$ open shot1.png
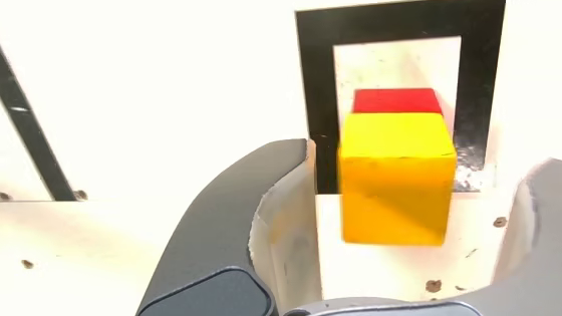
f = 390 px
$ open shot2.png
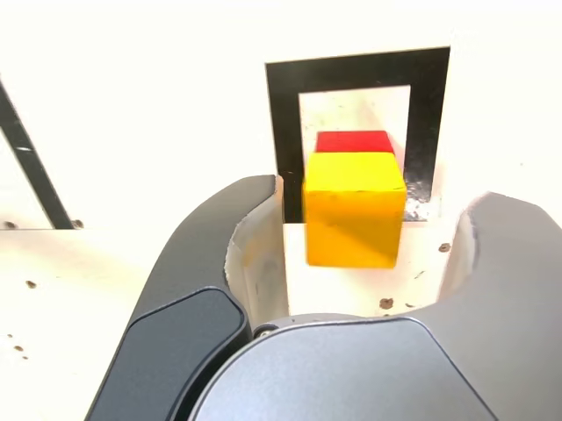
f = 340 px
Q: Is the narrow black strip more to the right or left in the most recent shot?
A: left
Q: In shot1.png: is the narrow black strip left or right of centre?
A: left
